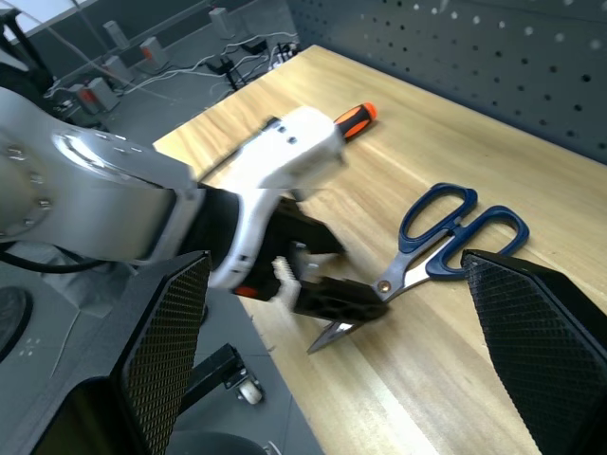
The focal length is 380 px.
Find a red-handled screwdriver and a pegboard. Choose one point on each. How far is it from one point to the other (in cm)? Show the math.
Red-handled screwdriver: at (358, 118), depth ~ 39.5 cm
Pegboard: at (524, 62), depth ~ 30.0 cm
Offset in the image plane ~ 12.0 cm
Depth offset = 39.5 - 30.0 = 9.5 cm
Total distance = sqrt(offset in the image plane**2 + depth offset**2) = sqrt(12.0**2 + 9.5**2) = 15.3 cm
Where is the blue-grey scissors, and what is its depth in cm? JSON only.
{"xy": [396, 279], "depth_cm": 28.3}
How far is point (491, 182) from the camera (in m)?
0.315
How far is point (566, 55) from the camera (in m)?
0.263
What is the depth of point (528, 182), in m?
0.302
